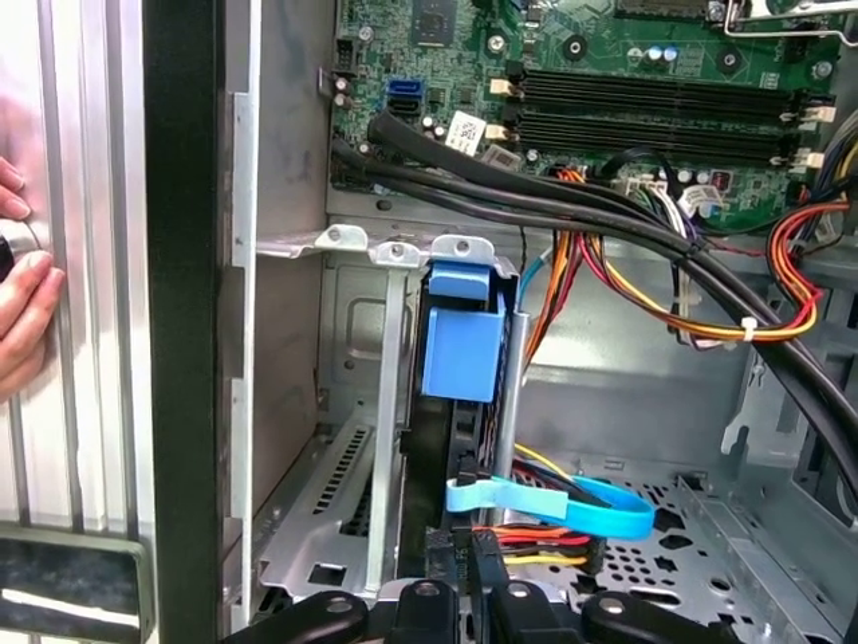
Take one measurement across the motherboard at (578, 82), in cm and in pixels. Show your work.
True size: about 23.7 cm
Opposite edges: (337, 29), (818, 136)
Apparent size = sqrt((818 - 337)^2 + (136 - 29)^2) = 493 px
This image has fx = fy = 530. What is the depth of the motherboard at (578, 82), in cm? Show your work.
Depth = focal length * true size / apparent size = 530 * 23.7 / 493 = 25.5 cm
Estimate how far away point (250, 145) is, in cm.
13.7
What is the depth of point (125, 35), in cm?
29.5
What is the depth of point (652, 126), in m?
0.261
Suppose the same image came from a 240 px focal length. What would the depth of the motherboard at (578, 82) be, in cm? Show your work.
Depth = focal length * true size / apparent size = 240 * 23.7 / 493 = 11.5 cm
